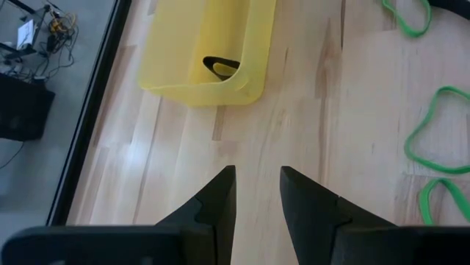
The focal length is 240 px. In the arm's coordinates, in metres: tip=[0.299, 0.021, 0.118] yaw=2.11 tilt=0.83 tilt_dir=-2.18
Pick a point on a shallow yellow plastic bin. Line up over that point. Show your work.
Shallow yellow plastic bin: at (203, 29)
Where the gripper would land: (303, 203)
Offset right in the image ≈ -0.108 m
Offset up in the image ≈ 0.232 m
Image right, in the arm's axes = (cos(yaw), sin(yaw)) = (cos(2.11), sin(2.11)) = (-0.513, 0.858)
Image up, in the arm's axes = (-sin(yaw), cos(yaw)) = (-0.858, -0.513)
Move = offset right × image right + offset up × image up = -0.108 × (-0.513, 0.858) + 0.232 × (-0.858, -0.513) = (-0.144, -0.212) m
Goal = tip + move = (0.299, 0.021) + (-0.144, -0.212) = (0.155, -0.191) m
Length of the move = √((-0.144)² + (-0.212)²) = 0.256 m
Lined up to begin with (within 0.02 m)? 0.256 ≥ 0.02, so no
